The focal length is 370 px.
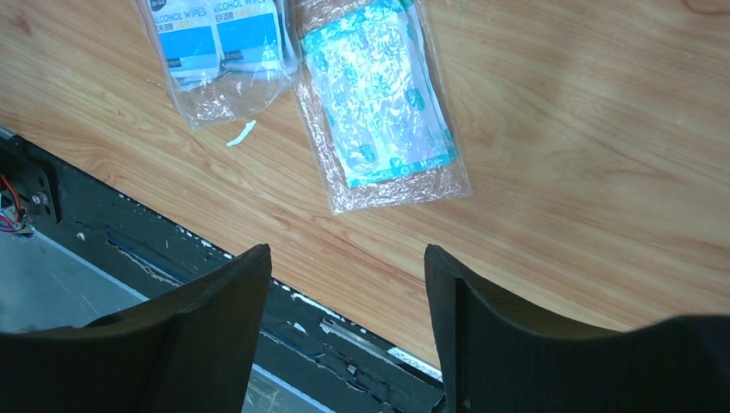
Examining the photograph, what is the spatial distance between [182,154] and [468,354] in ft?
0.86

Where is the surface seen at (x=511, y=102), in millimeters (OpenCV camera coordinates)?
(72, -49, 177)

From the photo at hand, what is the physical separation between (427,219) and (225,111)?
14.2 centimetres

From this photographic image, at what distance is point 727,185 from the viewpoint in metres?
0.16

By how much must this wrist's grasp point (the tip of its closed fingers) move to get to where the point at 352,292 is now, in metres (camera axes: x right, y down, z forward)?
(-0.001, 0.045, 0.124)

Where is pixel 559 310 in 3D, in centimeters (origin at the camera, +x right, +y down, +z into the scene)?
(11.6, 6.2, 21.5)

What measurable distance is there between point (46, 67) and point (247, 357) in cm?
32.6

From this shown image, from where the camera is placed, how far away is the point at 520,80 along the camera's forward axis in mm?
172

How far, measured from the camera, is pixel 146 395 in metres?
0.06

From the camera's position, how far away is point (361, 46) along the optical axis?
18.8cm

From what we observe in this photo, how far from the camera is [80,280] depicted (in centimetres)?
43.2

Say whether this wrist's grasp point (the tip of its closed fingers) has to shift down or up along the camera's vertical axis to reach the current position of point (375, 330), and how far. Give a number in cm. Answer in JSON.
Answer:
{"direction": "down", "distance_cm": 7.7}

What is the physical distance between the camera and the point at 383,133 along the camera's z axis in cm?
20.3

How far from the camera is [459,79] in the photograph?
182 mm

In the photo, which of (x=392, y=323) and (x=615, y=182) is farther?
(x=392, y=323)

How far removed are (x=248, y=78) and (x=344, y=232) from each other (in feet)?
0.37

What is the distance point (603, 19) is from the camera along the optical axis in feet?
0.49

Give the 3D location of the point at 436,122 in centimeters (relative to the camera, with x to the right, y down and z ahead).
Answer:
(3.9, -4.2, 19.0)

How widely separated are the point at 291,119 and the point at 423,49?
9.2 cm

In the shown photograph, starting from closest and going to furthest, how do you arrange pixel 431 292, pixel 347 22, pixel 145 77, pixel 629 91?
pixel 431 292
pixel 629 91
pixel 347 22
pixel 145 77

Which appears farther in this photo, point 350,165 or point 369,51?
point 350,165

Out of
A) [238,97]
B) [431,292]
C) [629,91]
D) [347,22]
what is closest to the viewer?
[431,292]

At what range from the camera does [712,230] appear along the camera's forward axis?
0.17m

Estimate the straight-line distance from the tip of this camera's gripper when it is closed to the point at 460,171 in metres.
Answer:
0.09

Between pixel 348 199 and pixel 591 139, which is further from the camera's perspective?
pixel 348 199

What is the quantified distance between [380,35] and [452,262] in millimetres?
123

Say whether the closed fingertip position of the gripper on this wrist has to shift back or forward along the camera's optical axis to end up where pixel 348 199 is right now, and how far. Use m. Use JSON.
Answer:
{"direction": "forward", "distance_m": 0.083}
